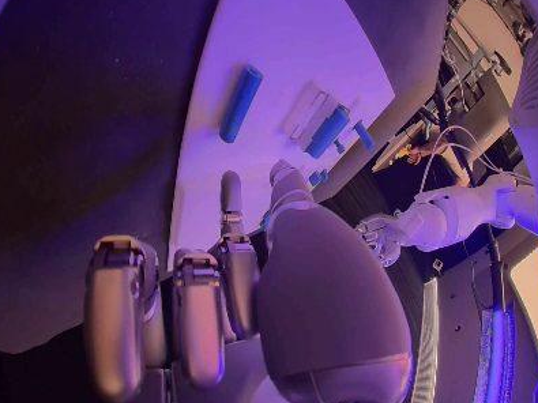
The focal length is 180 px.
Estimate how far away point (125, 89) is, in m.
0.072
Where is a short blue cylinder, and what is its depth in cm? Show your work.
Location: (249, 81)
Edge pixels: (223, 139), (255, 68)
Size in pixels = sqrt((255 - 223)**2 + (139 - 68)**2) = 78 px
Actual size ~ 4.7 cm
Distance from the camera = focal length * actual size / size in pixels = 180 * 4.7 / 78 = 10.8 cm
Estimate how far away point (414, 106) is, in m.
0.432
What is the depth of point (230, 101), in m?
0.115
